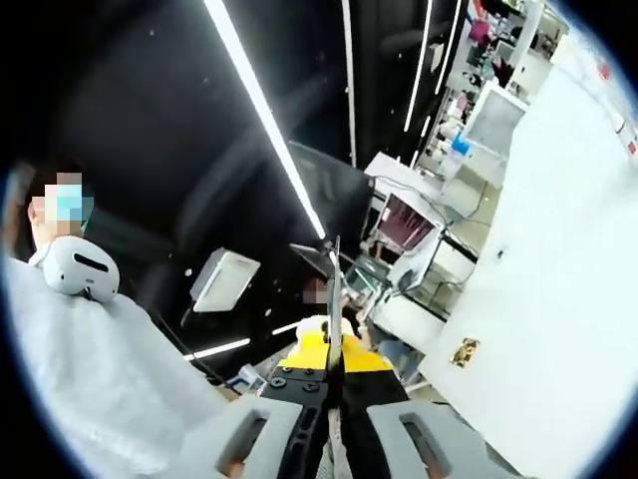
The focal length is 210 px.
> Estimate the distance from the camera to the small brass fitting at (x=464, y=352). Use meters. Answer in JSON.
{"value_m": 0.33}
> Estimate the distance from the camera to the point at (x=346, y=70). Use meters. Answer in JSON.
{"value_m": 2.21}
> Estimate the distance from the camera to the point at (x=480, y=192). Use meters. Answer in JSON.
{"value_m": 3.05}
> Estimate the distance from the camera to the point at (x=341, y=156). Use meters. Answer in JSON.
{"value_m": 3.82}
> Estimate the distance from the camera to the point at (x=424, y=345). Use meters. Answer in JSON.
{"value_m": 1.65}
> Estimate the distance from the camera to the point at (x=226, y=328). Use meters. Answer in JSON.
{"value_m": 3.80}
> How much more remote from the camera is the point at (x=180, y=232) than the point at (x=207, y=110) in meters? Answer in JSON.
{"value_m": 0.58}
